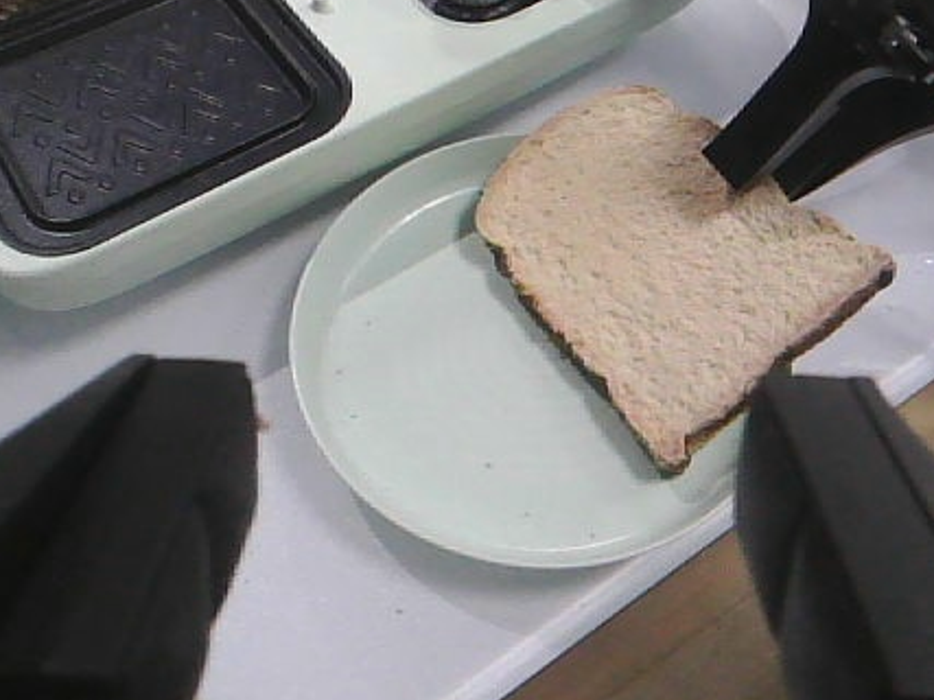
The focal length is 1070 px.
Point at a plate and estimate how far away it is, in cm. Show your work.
Location: (445, 421)
Endpoints: (352, 201), (619, 562)
Apparent size = √((619 − 352)² + (562 − 201)²) = 449 px
Real size ≈ 17.0 cm
Distance = focal length × real size ÷ apparent size = 1070 × 17.0 ÷ 449 = 40.5 cm
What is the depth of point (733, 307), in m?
0.38
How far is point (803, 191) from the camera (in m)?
0.40
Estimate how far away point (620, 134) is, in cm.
42.5
